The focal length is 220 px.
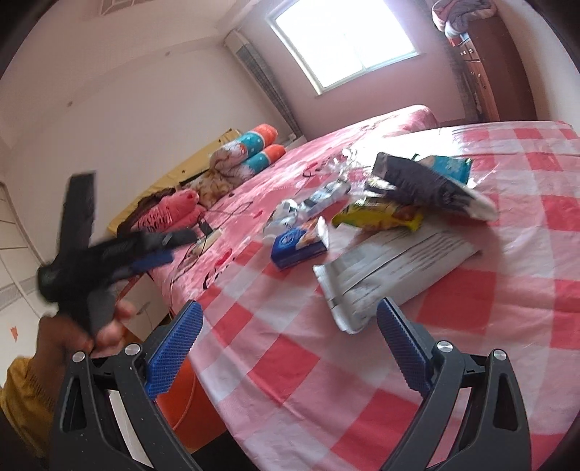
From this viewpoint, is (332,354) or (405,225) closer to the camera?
(332,354)

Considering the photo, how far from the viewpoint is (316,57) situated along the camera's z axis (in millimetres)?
2137

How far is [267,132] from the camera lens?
2108 millimetres

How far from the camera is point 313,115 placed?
2.69 meters

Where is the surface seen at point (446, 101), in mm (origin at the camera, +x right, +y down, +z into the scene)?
(1610, -1436, 1572)

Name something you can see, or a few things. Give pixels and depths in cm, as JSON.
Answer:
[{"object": "yellow wrapper", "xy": [380, 216], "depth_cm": 20.2}, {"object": "orange bin", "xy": [188, 409], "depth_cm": 24.6}, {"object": "white mailer bag", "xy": [395, 261], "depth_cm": 16.4}, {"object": "blue box", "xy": [299, 245], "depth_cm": 26.9}, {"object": "dark packet", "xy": [427, 188], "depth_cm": 16.8}]

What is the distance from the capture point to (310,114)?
8.865ft

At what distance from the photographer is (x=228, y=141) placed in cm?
244.9

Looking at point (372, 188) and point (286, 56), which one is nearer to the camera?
point (372, 188)

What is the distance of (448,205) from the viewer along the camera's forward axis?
15.2cm

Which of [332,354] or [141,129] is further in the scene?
[141,129]

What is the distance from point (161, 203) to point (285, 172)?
1069 millimetres

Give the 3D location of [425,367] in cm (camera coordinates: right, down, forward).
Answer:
(4.8, 4.6, 6.0)

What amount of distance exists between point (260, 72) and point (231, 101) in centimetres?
59.5

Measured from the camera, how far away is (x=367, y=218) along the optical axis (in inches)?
8.47

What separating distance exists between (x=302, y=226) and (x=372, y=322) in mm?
164

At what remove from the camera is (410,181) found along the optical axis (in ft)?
0.61

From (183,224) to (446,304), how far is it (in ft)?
5.91
